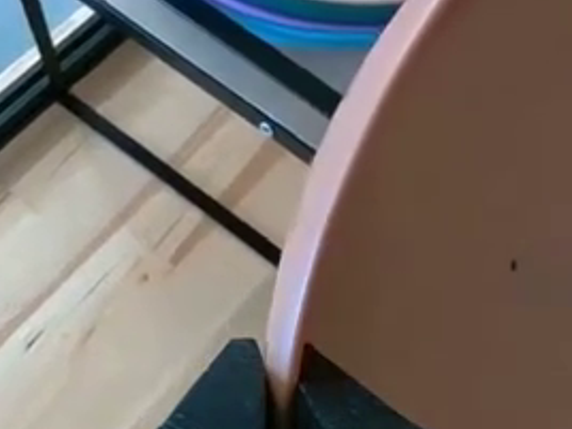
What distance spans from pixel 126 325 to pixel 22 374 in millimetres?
65

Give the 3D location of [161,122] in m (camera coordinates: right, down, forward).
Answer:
(-0.084, -0.061, 0.459)

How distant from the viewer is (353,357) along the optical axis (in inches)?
4.57

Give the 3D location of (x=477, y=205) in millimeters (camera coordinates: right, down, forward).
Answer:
(34, -1, 128)

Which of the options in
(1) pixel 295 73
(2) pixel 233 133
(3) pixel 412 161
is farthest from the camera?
(2) pixel 233 133

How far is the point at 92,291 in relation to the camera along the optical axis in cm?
40.0

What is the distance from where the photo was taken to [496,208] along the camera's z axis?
0.429ft

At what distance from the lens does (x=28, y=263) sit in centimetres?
40.2

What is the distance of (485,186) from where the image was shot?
0.128 metres

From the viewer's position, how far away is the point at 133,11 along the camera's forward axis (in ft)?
0.996

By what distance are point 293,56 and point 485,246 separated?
6.83 inches

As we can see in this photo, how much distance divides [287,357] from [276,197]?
35.5 cm

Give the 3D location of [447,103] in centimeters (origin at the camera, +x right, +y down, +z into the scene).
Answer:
(2.6, -1.8, 12.0)

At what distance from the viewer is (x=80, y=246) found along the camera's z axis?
1.351 feet

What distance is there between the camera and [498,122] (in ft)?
0.418

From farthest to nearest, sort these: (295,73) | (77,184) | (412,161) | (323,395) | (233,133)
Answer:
(233,133) → (77,184) → (295,73) → (412,161) → (323,395)

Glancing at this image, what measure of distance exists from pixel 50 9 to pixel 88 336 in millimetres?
208

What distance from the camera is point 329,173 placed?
0.103 metres

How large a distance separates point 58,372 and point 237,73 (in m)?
0.202

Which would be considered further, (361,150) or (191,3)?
(191,3)

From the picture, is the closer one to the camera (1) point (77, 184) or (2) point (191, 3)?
(2) point (191, 3)

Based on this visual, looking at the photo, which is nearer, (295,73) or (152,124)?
(295,73)

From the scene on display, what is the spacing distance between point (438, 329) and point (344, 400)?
0.049 m
